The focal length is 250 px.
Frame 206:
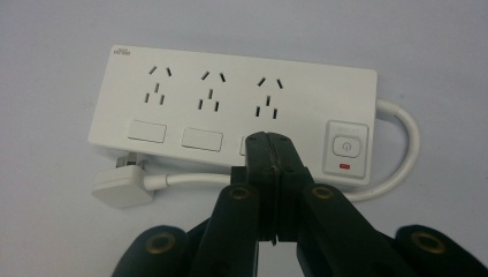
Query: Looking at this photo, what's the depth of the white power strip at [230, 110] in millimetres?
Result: 187 millimeters.
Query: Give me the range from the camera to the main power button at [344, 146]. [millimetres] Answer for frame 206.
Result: 171 millimeters.
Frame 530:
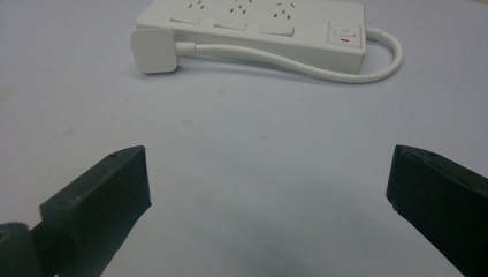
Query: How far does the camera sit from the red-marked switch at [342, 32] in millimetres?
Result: 216 millimeters.
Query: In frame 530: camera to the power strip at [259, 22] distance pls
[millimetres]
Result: 233 millimeters.
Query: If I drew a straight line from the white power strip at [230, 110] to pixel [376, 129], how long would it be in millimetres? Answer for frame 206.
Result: 115 millimeters.
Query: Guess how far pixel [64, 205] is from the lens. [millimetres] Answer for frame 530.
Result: 57 millimeters.
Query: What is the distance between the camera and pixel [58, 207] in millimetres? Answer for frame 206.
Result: 215 millimeters.
